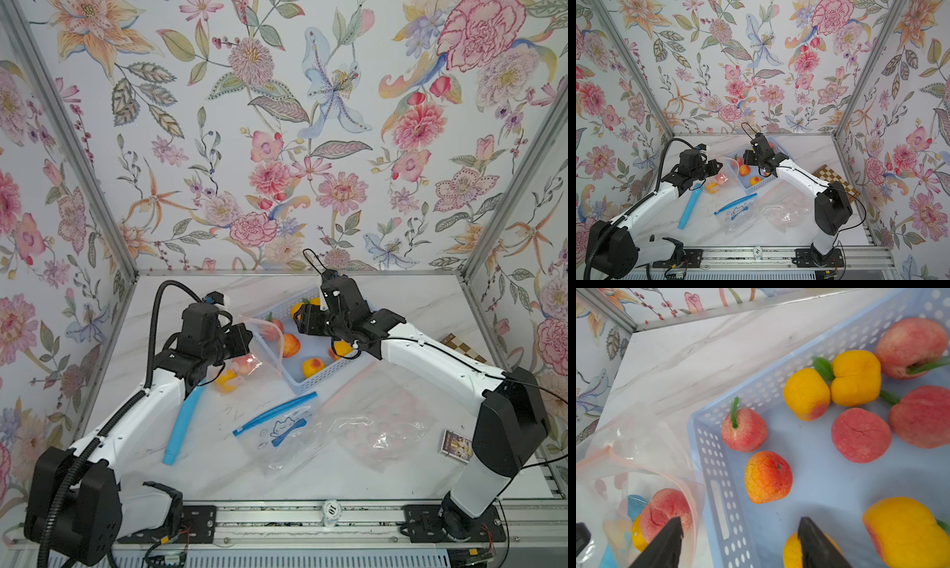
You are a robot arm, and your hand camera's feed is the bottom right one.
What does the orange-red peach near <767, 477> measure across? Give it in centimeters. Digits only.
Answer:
6.3
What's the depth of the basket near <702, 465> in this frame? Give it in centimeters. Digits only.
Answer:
25.2
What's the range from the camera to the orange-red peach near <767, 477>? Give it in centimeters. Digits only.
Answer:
23.2
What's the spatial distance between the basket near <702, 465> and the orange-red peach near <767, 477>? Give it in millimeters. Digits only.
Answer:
86
